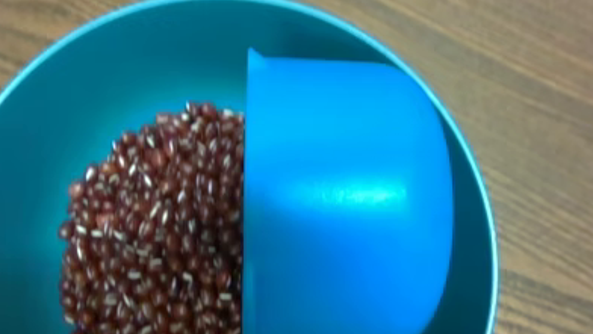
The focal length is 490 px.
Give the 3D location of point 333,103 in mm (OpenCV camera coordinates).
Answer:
(8, -14, 108)

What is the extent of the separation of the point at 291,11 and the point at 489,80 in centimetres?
16.5

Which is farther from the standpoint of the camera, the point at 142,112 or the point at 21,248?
the point at 142,112

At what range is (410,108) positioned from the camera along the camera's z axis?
0.11 m

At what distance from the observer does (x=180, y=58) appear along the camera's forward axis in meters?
0.18

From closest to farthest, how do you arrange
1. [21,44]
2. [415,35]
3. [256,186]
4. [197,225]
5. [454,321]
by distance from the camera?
[256,186] → [454,321] → [197,225] → [21,44] → [415,35]

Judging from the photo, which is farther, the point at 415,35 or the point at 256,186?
the point at 415,35

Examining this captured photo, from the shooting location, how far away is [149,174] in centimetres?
18.9

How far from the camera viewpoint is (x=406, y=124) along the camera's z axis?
10.9 cm

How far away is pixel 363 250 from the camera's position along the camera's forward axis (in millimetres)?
102

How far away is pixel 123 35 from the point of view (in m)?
0.16

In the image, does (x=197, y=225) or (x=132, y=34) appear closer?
(x=132, y=34)

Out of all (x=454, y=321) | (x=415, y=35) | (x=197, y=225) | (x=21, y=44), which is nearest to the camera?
(x=454, y=321)

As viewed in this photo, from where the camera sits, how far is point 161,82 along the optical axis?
18.5cm

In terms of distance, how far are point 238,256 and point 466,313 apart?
3.18 inches

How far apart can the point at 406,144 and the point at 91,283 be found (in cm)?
13.4

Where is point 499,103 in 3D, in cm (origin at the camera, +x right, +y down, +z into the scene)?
(11.2, -3.5, 28.4)

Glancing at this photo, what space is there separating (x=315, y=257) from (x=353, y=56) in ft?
0.30

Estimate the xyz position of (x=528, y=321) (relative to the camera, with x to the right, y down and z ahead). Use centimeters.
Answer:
(11.9, 8.0, 25.6)

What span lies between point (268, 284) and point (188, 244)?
0.09m

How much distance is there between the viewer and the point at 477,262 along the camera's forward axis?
6.18 inches

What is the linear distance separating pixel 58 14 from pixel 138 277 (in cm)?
16.4

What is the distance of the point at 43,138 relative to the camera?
166mm
